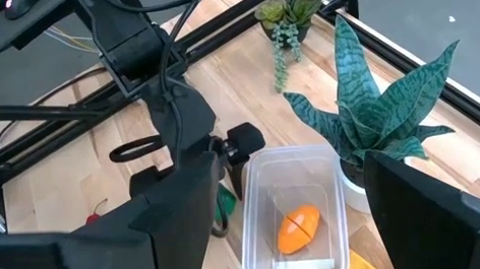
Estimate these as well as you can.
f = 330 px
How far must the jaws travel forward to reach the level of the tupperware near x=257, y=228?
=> 26.0 cm or so.
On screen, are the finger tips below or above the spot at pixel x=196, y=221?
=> The finger tips appear above the spot at pixel x=196, y=221 in the photo.
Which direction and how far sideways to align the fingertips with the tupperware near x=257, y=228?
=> 1.9 cm to the left, approximately.
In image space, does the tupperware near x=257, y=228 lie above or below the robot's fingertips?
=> The tupperware near x=257, y=228 appears below the robot's fingertips in the picture.
